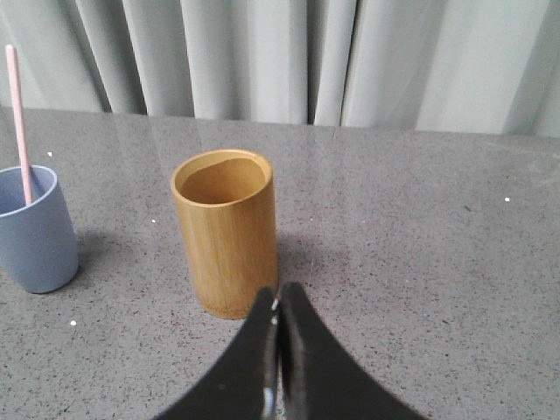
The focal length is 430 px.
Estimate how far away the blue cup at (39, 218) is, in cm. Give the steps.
Actual span ≈ 11.9 cm
Opposite edges: (39, 165), (39, 292)
Span in the image = 292 - 165 = 127 px
Distance from the camera = focal length * actual span / span in the image = 430 * 11.9 / 127 = 40.3 cm
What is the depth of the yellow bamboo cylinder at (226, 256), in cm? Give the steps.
Actual span ≈ 14.6 cm
Opposite edges: (220, 150), (230, 317)
Span in the image = sqrt((230 - 220)^2 + (317 - 150)^2) = 167 px
Distance from the camera = focal length * actual span / span in the image = 430 * 14.6 / 167 = 37.6 cm
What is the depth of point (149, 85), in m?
0.704
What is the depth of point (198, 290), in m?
0.377
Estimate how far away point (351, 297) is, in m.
0.400
